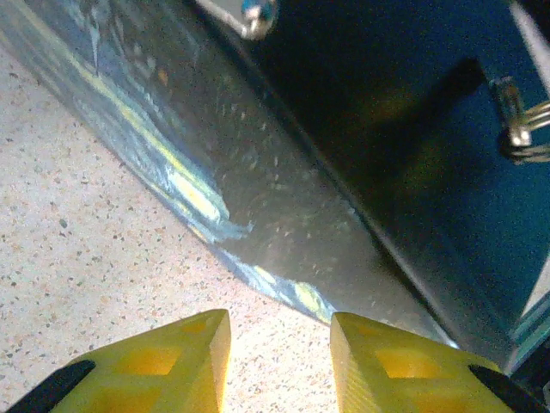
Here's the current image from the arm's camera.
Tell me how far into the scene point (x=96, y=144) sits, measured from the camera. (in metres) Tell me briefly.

Estimated at 0.203 metres.

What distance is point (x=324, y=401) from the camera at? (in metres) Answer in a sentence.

Its depth is about 0.279 metres.

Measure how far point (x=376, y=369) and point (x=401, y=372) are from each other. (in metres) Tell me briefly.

Close to 0.015 metres.

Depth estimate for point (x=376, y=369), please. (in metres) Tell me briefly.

0.062 metres from the camera.

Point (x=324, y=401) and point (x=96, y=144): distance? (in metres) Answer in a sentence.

I'd say 0.262 metres.

